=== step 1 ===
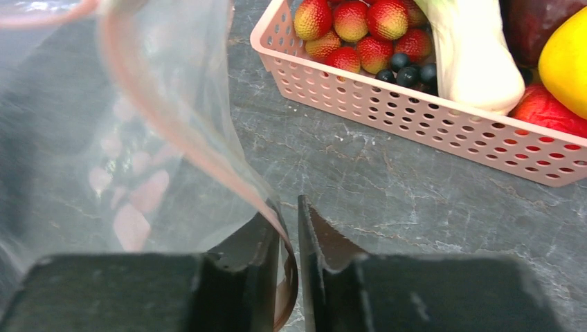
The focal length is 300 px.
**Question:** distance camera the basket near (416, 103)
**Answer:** 227 millimeters.

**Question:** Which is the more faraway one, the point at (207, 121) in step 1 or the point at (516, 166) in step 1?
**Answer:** The point at (207, 121) in step 1.

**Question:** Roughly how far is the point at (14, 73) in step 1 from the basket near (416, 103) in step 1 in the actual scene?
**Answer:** 531 millimeters.

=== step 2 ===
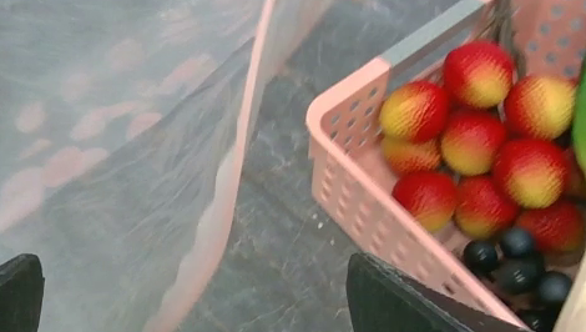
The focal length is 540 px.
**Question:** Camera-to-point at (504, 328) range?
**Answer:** 98 millimeters.

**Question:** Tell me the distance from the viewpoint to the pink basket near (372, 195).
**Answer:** 285 millimeters.

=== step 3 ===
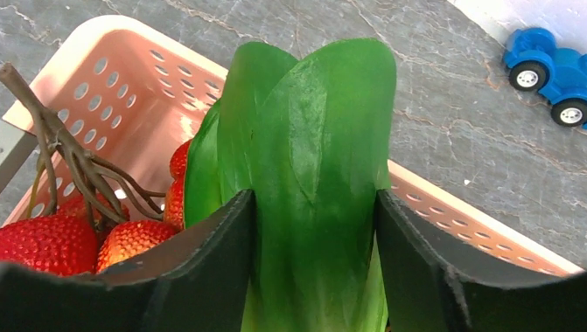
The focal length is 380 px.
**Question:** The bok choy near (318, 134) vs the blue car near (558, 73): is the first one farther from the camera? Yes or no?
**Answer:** No.

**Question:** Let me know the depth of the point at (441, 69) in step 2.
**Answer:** 344 millimeters.

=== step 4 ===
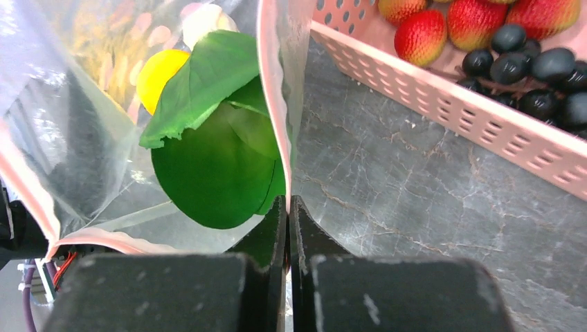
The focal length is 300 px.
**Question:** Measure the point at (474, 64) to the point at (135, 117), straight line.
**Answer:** 340 millimeters.

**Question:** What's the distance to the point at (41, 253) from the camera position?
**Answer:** 317 millimeters.

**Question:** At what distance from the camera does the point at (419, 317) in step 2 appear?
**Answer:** 105 millimeters.

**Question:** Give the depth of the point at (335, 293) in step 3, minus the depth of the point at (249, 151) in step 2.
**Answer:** -266 millimeters.

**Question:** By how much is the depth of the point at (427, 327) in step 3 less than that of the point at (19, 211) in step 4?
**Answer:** 242 millimeters.

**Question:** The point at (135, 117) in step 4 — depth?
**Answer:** 349 millimeters.

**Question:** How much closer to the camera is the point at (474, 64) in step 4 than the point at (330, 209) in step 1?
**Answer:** 83 millimeters.

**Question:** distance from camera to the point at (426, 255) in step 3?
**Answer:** 80 millimeters.

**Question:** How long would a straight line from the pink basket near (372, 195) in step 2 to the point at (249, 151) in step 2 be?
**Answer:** 125 millimeters.

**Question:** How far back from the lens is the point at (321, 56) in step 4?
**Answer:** 281 millimeters.

